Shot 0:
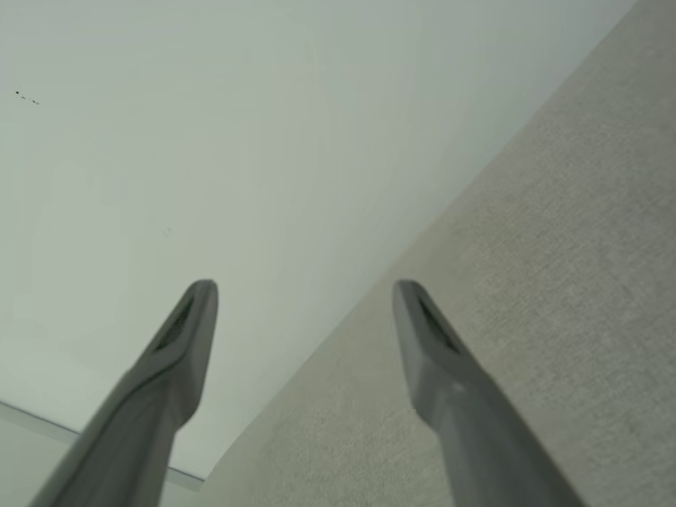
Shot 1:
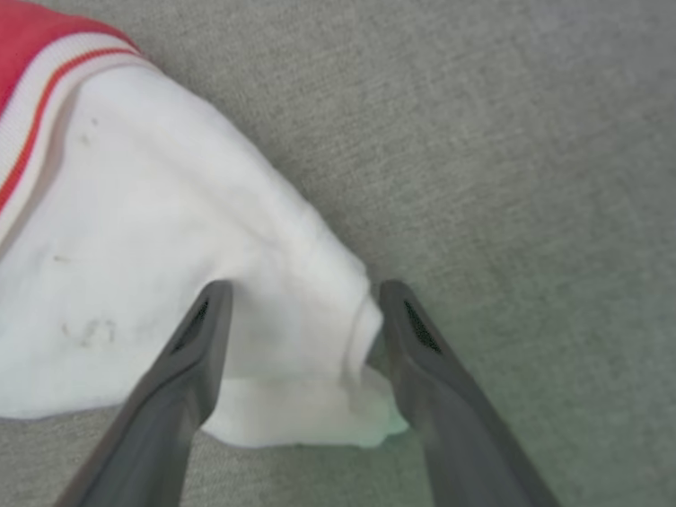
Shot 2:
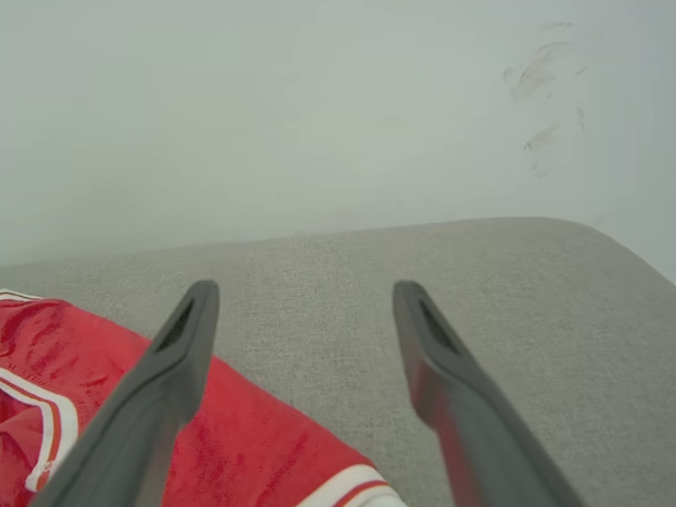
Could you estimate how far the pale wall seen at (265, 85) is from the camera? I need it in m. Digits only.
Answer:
0.556
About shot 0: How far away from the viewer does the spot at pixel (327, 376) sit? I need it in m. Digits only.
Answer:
0.465
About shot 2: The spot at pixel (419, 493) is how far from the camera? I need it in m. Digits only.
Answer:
0.227
